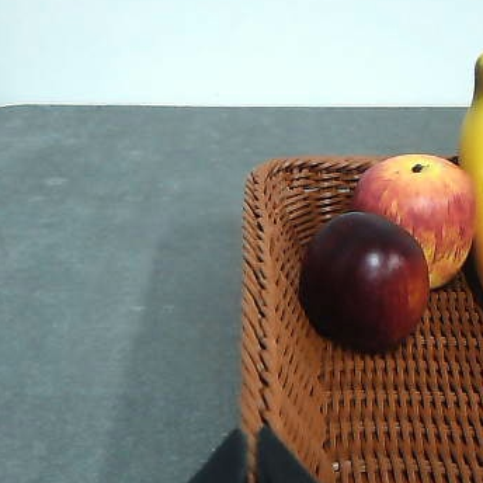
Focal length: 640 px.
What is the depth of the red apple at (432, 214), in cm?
34.8
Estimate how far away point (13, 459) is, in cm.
27.2
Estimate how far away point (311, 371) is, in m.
0.296
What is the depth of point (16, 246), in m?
0.428
